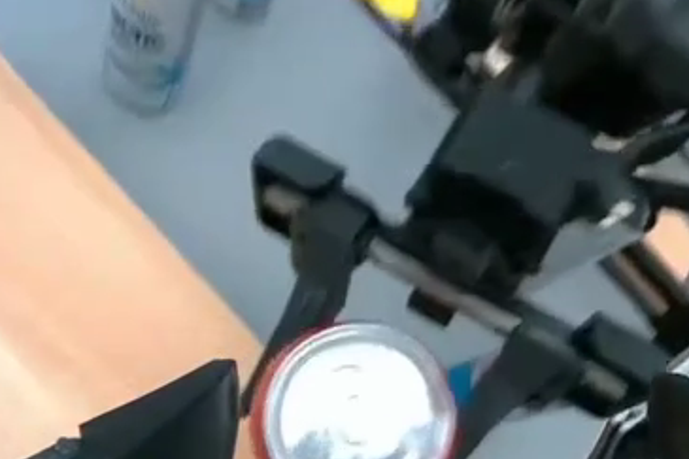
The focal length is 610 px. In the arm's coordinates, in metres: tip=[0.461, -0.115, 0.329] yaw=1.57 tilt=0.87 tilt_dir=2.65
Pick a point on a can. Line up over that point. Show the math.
Can: at (352, 418)
Spot straight below the gripper: (284, 443)
Gap right in the image ~ 0.018 m
Gap up in the image ~ 0.007 m
Image right, in the arm's axes = (cos(yaw), sin(yaw)) = (cos(1.57), sin(1.57)) = (0.001, 1.000)
Image up, in the arm's axes = (-sin(yaw), cos(yaw)) = (-1.000, 0.001)
Move = gap right * image right + gap up * image up = 0.018 * (0.001, 1.000) + 0.007 * (-1.000, 0.001) = (-0.007, 0.018) m
Target = tip + move = (0.461, -0.115) + (-0.007, 0.018) = (0.454, -0.097) m
Distance to move = sqrt((-0.007)**2 + 0.018**2) = 0.019 m
Lined up already (within 0.02 m)? 0.019 < 0.02, so yes
